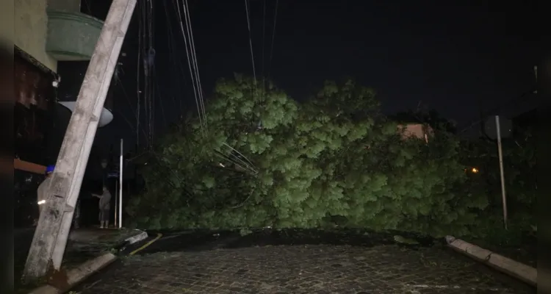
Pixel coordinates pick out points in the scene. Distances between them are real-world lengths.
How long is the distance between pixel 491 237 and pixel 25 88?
1150 cm

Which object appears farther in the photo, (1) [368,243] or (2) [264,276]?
(1) [368,243]

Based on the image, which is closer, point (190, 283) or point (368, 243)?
point (190, 283)

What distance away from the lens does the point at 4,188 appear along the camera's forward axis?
3.83 m

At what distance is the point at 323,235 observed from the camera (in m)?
12.4

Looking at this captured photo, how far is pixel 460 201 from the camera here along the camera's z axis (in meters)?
12.6

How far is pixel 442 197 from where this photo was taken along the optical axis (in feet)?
41.6

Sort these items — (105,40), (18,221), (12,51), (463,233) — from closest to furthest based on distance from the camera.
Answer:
(12,51) < (105,40) < (18,221) < (463,233)

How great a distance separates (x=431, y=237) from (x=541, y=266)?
26.3ft

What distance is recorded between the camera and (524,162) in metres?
12.2

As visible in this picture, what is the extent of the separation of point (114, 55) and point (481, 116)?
16.1m

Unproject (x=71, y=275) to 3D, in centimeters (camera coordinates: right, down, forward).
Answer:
(-346, 218, 701)

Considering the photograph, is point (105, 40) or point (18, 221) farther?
point (18, 221)

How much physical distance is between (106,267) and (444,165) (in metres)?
9.91

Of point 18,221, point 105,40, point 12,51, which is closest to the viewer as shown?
point 12,51

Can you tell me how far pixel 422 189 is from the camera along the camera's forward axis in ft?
42.7

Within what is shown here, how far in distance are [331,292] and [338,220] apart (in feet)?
26.6

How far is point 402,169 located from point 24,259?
10.5 metres

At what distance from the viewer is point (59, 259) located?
650 centimetres

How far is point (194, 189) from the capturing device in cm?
1550

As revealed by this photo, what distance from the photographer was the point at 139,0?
13.3m

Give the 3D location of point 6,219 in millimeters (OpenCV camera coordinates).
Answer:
(-2517, 677, 3857)

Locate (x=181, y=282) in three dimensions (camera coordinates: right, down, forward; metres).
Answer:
(-1.58, 2.27, 6.92)
